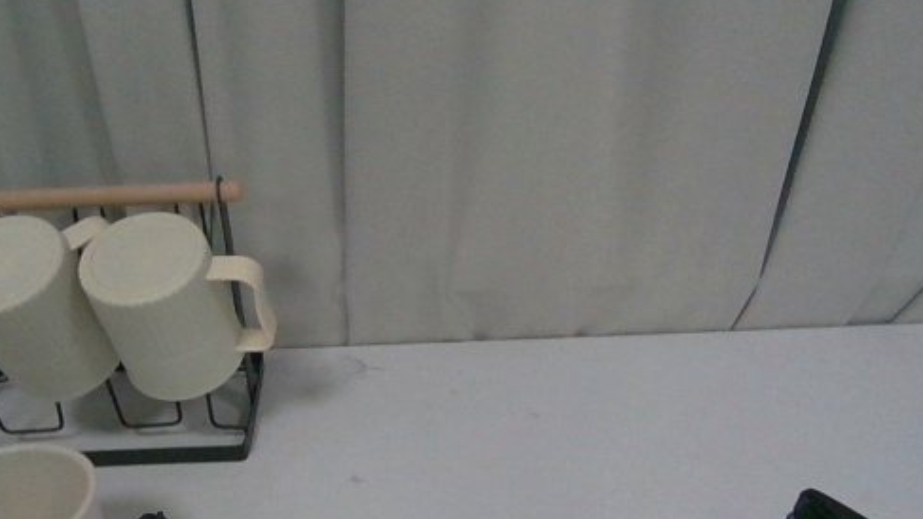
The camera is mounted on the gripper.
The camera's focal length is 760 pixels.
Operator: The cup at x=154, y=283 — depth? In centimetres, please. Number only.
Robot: 42.3
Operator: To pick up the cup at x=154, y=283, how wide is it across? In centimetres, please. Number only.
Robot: 9.5
